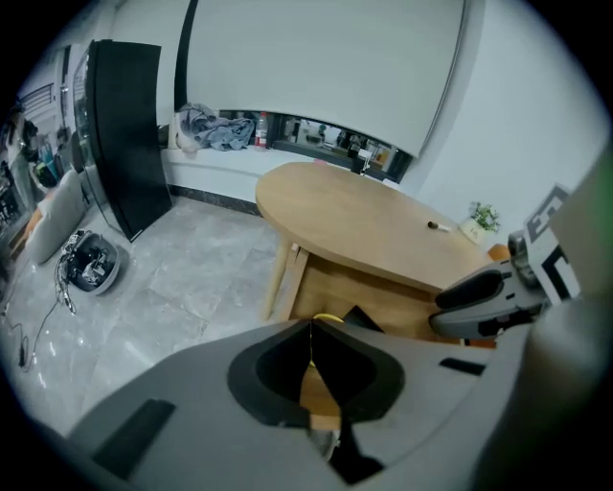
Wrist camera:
**depth of the spot at x=219, y=209
Reply in plain English.**
The distance from the camera to the spot at x=219, y=209 is 90.7 centimetres.

**How much more distant from the viewpoint is the spot at x=239, y=257 than the spot at x=232, y=320? Reply in plain English.**
The extra depth of the spot at x=239, y=257 over the spot at x=232, y=320 is 20.8 centimetres.

**Measure the spot at x=239, y=257 to the spot at x=305, y=283, straight line. Reply in plain English.**
The real-world distance between the spot at x=239, y=257 and the spot at x=305, y=283 is approximately 53.2 centimetres.

